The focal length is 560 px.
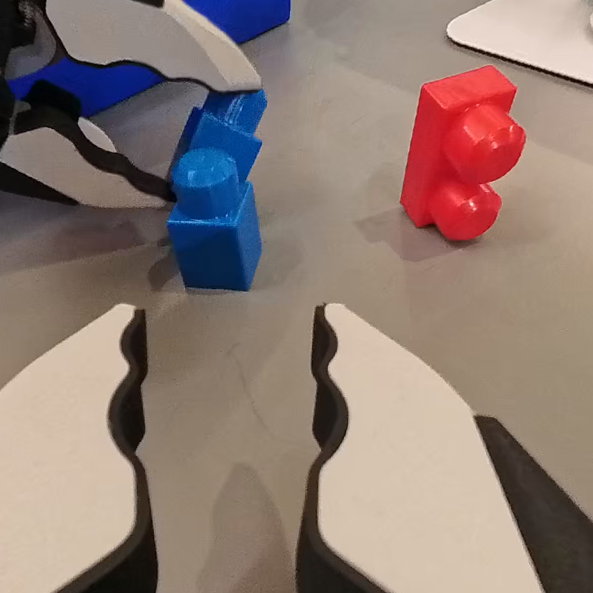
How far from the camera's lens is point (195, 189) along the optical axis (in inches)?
8.82

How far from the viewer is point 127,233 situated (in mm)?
295

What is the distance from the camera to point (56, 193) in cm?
25.2

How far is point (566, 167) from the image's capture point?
308mm

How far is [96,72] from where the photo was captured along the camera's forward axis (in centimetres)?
37.6

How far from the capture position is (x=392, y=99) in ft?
1.23

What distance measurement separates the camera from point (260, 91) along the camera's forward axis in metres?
0.26

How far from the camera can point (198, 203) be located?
0.23 m
